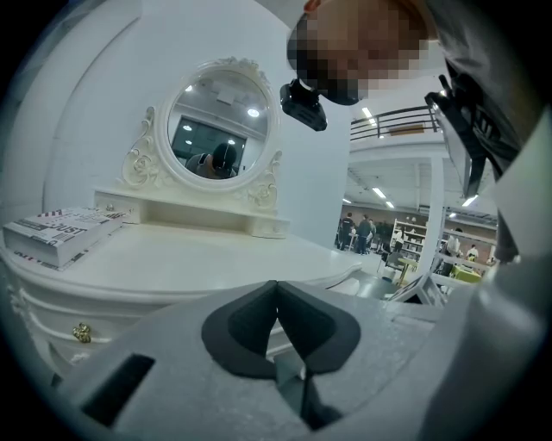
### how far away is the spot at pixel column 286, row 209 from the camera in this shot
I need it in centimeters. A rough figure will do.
Roughly 70 centimeters.

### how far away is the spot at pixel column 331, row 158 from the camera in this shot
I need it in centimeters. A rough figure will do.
Roughly 87 centimeters.

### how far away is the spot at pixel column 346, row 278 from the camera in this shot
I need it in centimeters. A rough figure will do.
Roughly 30 centimeters.

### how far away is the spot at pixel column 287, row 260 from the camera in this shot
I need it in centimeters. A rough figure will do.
Roughly 32 centimeters.

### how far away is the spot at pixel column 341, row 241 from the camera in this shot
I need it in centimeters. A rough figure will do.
Roughly 492 centimeters.

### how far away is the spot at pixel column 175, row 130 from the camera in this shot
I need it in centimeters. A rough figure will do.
Roughly 38 centimeters.

